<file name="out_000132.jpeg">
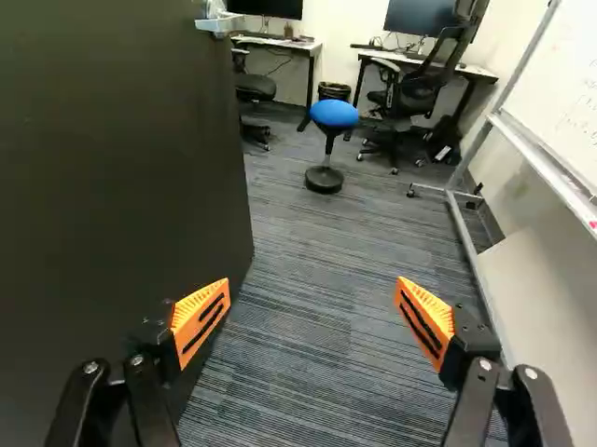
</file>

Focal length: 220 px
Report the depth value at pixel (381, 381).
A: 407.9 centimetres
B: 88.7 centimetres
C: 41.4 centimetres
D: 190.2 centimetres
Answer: B
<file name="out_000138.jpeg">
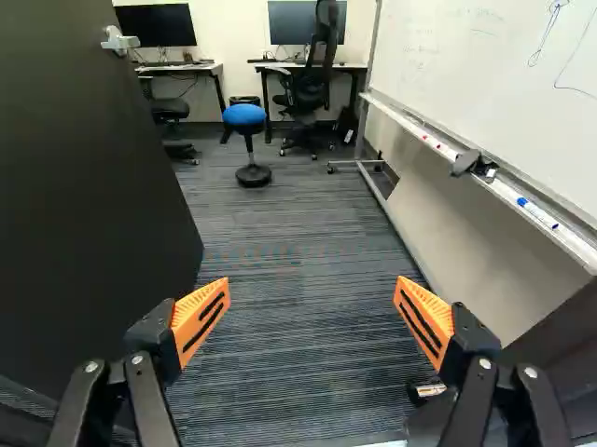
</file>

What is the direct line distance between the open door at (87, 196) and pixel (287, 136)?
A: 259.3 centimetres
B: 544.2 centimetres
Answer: A
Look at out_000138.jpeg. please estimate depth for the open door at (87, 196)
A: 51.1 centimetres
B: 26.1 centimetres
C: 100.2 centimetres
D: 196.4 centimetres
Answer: A
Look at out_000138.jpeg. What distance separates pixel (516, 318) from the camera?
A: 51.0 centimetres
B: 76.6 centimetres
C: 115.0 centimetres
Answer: B
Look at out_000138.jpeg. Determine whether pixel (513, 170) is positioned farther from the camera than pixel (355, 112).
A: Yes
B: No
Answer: B
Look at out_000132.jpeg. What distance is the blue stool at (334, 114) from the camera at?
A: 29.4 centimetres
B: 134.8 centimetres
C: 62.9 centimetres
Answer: B
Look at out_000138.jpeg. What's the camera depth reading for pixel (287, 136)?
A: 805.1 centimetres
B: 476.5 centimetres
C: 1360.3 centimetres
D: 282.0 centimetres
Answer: D
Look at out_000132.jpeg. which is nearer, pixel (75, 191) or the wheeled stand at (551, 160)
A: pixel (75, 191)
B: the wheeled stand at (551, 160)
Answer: A
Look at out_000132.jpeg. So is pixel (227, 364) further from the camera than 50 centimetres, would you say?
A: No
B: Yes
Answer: B
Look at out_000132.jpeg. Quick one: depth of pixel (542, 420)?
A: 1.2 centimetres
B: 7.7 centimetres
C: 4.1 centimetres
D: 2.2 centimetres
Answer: B
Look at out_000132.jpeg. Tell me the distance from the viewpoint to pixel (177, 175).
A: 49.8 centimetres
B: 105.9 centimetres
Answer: A
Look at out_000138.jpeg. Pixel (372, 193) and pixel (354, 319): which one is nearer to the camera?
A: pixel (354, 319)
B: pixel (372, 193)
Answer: A
